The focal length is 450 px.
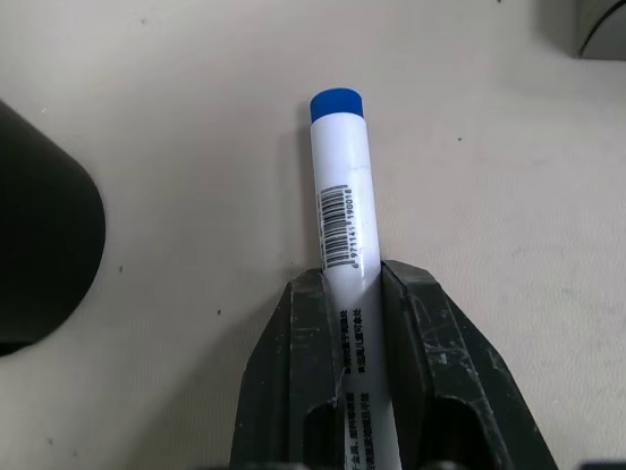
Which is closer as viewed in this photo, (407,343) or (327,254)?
(407,343)

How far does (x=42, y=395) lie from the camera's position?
0.108m

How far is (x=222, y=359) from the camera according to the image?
105mm

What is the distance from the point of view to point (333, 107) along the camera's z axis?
109mm

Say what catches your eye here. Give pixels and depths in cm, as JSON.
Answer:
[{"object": "blue-capped marker", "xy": [343, 200], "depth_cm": 10.3}]

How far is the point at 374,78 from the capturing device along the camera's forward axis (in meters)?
0.124

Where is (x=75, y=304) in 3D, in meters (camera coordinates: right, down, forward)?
(-0.062, 0.018, 0.115)

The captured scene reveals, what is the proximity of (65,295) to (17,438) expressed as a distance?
0.115 feet

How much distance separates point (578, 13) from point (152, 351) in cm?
14.3

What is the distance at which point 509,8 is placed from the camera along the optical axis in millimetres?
127

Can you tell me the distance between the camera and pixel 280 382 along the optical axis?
0.066 metres

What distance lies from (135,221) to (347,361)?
6.9 cm

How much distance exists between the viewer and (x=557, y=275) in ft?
0.344

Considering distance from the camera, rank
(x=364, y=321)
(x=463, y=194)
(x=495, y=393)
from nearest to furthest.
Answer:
(x=495, y=393)
(x=364, y=321)
(x=463, y=194)

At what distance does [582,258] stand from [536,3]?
0.075 metres

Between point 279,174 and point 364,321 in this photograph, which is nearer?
point 364,321

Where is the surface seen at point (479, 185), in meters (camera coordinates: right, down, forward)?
(0.042, -0.013, 0.113)

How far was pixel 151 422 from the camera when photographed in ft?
0.335
